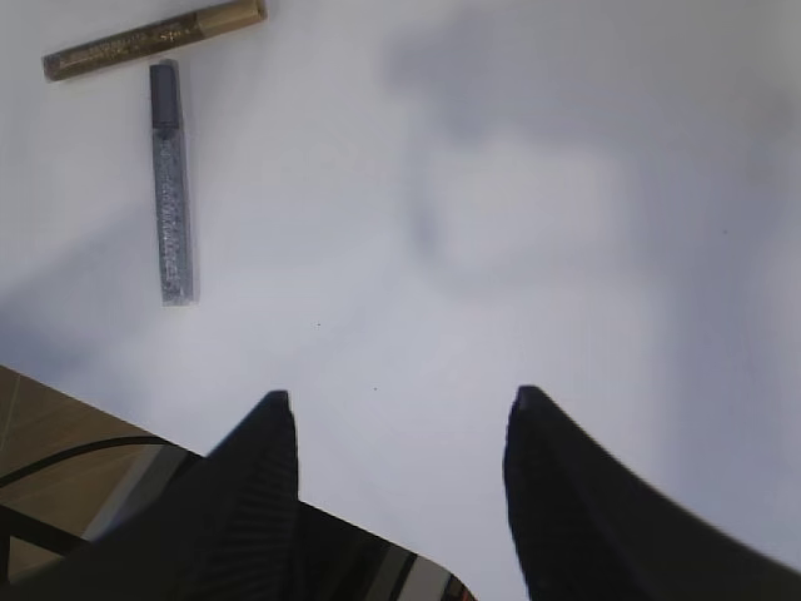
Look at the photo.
The actual distance between the gold tube seen at (152, 40) and the silver tube seen at (173, 199) is close to 8.4 cm.
Judging from the image, the silver tube seen at (173, 199) is about 13.3 cm long.
In this image, the depth of the silver tube seen at (173, 199) is roughly 34.0 cm.
